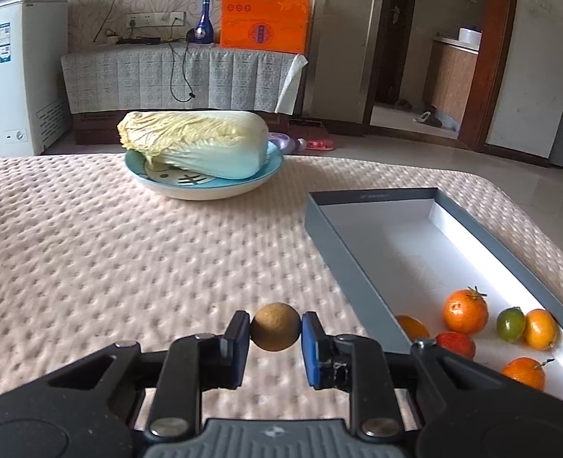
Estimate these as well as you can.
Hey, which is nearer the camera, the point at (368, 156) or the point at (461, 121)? The point at (368, 156).
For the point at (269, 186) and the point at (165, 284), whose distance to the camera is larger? The point at (269, 186).
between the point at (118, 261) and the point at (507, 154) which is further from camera The point at (507, 154).
